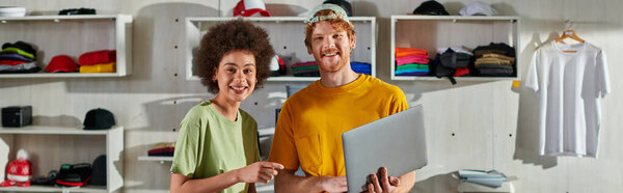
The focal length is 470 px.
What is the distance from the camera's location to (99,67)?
315cm

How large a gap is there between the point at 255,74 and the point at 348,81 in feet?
0.96

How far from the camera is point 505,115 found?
322 cm

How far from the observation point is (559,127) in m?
3.07

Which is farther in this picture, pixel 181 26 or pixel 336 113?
pixel 181 26

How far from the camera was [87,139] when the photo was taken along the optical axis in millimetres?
3400

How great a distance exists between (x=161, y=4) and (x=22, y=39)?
1.07 m

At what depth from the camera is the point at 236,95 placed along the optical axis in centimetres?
135

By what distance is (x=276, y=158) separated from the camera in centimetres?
138

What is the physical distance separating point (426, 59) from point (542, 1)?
0.94m

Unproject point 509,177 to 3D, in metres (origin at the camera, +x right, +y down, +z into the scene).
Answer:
(1.37, 0.56, 3.22)

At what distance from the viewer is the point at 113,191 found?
10.7 ft

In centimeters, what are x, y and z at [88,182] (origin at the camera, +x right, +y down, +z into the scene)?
(-154, 59, 322)

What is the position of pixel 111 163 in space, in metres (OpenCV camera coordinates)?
(-1.36, 0.45, 3.17)

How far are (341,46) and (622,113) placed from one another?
283 centimetres

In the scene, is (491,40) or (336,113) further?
(491,40)

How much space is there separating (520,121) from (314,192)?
7.90 feet

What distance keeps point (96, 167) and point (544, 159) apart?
3.09 meters

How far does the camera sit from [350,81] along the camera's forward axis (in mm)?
1321

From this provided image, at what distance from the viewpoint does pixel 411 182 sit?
4.39 feet

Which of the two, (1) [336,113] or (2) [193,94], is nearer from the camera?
(1) [336,113]
